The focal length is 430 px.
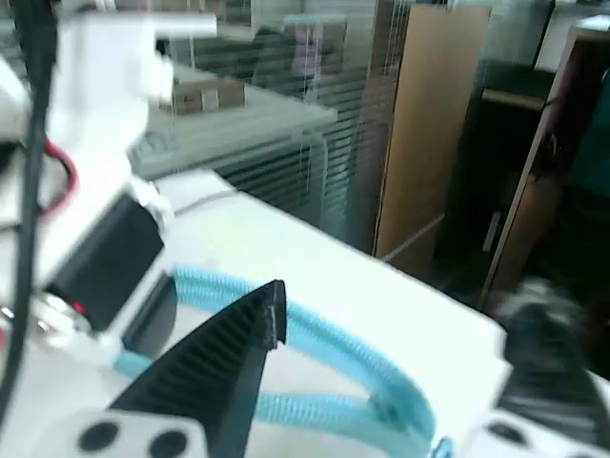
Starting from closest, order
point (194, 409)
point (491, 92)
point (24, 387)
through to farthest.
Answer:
point (194, 409) < point (24, 387) < point (491, 92)

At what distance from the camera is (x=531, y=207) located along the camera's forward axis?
1.278 metres

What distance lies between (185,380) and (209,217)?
503mm

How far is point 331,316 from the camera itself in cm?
43.4

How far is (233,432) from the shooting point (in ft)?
0.287

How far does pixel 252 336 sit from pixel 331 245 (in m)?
0.434

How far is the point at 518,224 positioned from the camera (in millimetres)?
1302

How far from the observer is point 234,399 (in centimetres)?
8.9

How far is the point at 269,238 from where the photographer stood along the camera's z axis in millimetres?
545

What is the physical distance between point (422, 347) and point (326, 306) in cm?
10.3

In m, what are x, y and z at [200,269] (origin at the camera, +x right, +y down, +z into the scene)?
(-0.130, 0.045, 0.481)

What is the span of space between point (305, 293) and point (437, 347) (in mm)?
144

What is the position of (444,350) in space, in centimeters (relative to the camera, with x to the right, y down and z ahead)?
(12.1, 11.5, 40.9)

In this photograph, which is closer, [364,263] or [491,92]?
[364,263]

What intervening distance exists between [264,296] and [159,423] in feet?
0.176

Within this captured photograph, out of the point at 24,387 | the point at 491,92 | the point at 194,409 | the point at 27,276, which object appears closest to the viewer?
the point at 194,409

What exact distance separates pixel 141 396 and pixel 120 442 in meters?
0.015

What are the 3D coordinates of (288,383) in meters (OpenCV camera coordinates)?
(-0.024, 0.130, 0.363)

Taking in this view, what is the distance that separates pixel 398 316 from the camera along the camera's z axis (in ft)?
1.451

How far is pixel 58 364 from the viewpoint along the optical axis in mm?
360

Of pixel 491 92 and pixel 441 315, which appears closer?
pixel 441 315

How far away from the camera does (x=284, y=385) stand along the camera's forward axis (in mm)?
361

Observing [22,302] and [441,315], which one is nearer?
[22,302]
